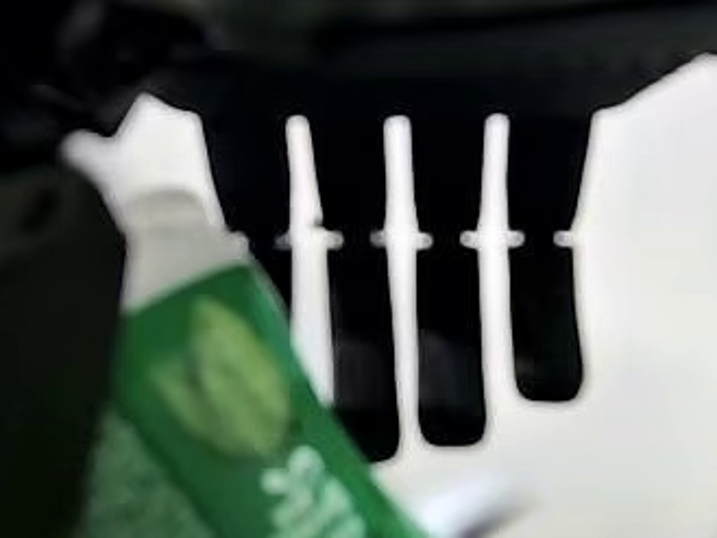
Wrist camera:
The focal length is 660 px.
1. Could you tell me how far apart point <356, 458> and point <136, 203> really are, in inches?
1.7 in.
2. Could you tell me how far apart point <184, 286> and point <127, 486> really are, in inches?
0.9 in.
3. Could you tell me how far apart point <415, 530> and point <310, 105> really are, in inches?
2.3 in.
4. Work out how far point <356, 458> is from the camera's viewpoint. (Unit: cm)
8.7 cm.
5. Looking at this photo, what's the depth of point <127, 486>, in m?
0.079 m.
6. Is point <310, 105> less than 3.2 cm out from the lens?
No.
